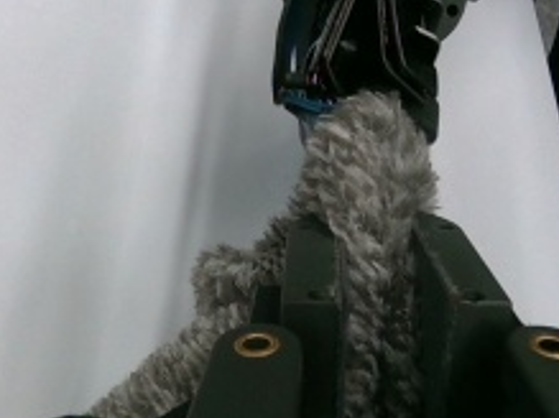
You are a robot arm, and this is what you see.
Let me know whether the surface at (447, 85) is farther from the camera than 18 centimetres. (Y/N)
Y
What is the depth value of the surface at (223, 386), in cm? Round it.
6 centimetres
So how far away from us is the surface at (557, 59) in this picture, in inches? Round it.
19 inches
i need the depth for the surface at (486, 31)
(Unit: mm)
293 millimetres
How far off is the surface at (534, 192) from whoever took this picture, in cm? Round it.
25 centimetres
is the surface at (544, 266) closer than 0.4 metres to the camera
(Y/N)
Y
